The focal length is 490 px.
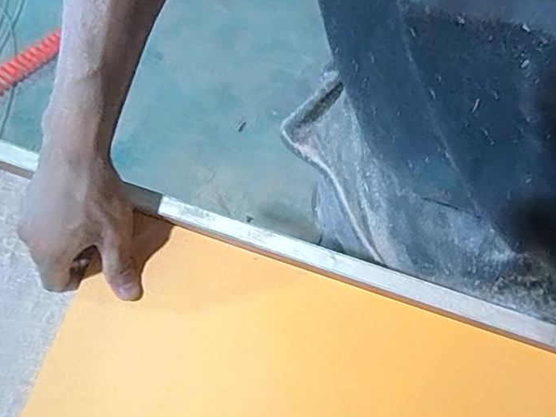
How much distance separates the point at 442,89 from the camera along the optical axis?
10.65 inches

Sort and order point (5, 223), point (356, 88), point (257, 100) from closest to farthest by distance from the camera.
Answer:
point (356, 88) → point (5, 223) → point (257, 100)

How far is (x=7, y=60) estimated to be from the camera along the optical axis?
148.5cm

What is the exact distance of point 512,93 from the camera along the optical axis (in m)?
0.259

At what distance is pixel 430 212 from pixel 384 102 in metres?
0.091

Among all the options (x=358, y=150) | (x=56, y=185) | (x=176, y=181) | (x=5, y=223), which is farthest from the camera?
(x=176, y=181)

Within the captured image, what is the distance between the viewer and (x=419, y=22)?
0.821 ft

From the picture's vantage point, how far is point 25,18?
154.1 cm

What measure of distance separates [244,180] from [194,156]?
0.470 feet

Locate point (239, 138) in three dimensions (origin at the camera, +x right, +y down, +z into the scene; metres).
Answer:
(-0.099, -0.191, 1.392)

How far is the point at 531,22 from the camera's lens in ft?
0.744

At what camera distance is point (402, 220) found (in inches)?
15.06

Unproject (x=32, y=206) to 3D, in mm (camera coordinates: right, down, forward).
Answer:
(-178, 0, 377)

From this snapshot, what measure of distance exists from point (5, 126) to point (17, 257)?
1138mm

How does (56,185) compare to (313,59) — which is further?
(313,59)

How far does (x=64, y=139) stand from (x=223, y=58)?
3.644 ft

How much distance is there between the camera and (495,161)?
0.910 ft

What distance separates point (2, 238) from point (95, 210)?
0.163m

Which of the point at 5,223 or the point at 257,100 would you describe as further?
the point at 257,100

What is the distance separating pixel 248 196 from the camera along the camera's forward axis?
1.339 m

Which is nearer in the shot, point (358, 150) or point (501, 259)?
point (501, 259)

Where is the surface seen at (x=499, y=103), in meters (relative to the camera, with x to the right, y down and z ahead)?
(0.125, -0.058, 0.266)

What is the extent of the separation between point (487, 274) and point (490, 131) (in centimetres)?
12.4
